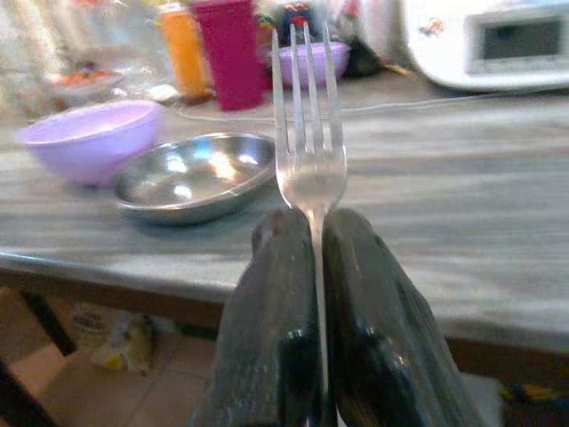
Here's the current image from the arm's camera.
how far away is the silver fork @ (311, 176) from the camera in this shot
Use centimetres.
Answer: 12.0 cm
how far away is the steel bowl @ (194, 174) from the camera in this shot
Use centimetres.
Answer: 35.1 cm
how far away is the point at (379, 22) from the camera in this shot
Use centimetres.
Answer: 66.8 cm
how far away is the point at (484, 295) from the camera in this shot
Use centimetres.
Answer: 19.4 cm
